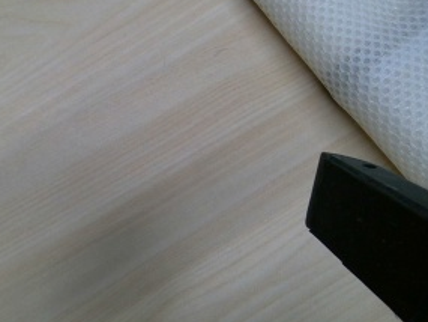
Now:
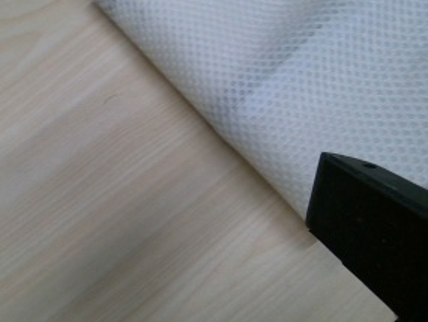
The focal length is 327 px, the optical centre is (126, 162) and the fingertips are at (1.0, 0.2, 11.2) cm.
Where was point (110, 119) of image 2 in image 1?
[219, 72]
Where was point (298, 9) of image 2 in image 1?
out of view
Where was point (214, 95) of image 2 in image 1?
[337, 57]
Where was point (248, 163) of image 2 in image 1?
[364, 131]
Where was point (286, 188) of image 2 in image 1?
[410, 166]
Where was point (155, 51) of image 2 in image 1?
[272, 6]
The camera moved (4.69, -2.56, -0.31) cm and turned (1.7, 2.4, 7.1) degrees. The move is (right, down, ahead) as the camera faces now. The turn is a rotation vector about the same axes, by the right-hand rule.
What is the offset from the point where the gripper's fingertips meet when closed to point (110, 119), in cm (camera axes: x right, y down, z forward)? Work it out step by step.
In image 1: (219, 72)
Lens distortion: small
With the camera's turn undone = (219, 72) rotated by (-1.7, -2.4, -7.1) degrees = (193, 73)
Parallax in x = 193 - 110 = 83 px
Pixels from centre = 193 - 126 = 67 px
Depth = (focal length * move right - pixels from centre * move ahead) / parallax = (327 * 4.69 - 67 * (-0.31)) / 83 = (1533.63 - (-20.77)) / 83 = 1554.4 / 83 = 18.7 cm
Right of the camera = (x - centre x) * depth / focal length = (110 - 126) * 18.7 / 327 = -0.9 cm
Down from the camera = (y - centre y) * depth / focal length = (119 - 162) * 18.7 / 327 = -2.5 cm
Offset = (right, down, depth) - fingertips = (-0.9, -2.5, 18.7) - (1.0, 0.2, 11.2) = (-1.9, -2.7, 7.5) cm
Between the fingers? no
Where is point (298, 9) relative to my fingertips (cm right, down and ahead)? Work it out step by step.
In image 1: out of view, so can't triangulate
Depth by eye ≈ 18.4 cm
Right of the camera ≈ 9.8 cm
Down from the camera ≈ -8.7 cm
Offset = (right, down, depth) - fingertips = (9.8, -8.7, 18.4) - (1.0, 0.2, 11.2) = (8.8, -8.9, 7.2) cm
Between the fingers? no
